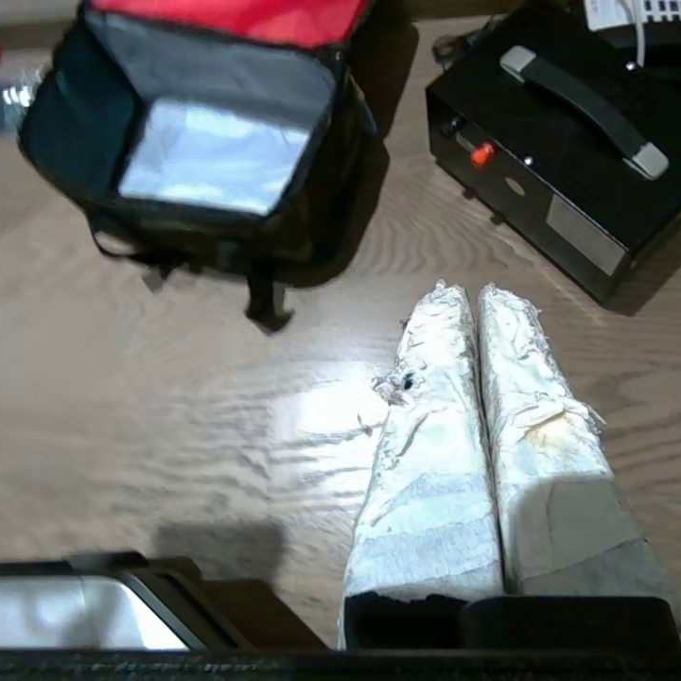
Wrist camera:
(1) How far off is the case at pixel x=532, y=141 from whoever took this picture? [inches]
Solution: Roughly 23.9 inches.
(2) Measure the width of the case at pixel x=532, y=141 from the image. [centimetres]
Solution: 28.5 centimetres or so.
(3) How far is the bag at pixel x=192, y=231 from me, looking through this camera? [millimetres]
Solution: Roughly 619 millimetres from the viewpoint.
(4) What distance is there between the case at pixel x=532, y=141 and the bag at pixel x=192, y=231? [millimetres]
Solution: About 356 millimetres apart.
